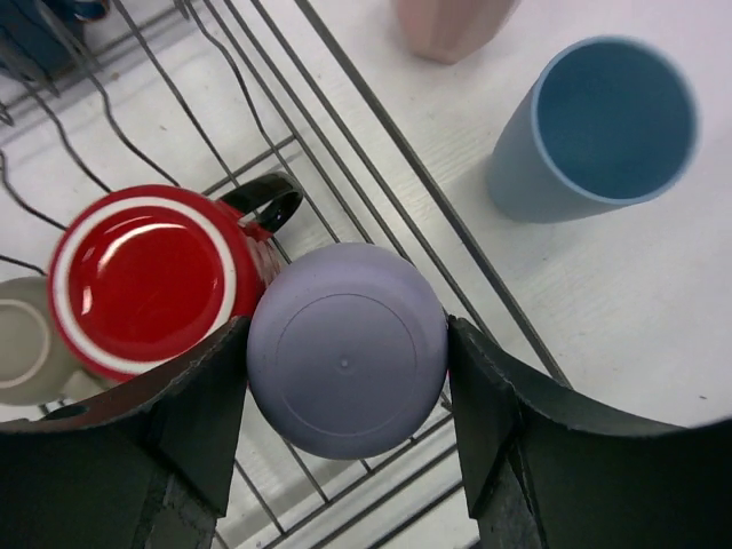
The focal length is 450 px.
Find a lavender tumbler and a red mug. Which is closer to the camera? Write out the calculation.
Lavender tumbler: pixel (347, 353), depth ≈ 11.9 cm
Red mug: pixel (156, 263), depth ≈ 17.5 cm
Compare the depths: 11.9 < 17.5
Answer: lavender tumbler
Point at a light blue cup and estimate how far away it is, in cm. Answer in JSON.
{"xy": [598, 140], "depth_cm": 25.0}
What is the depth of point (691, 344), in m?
0.30
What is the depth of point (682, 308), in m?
0.30
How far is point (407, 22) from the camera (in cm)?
26.8
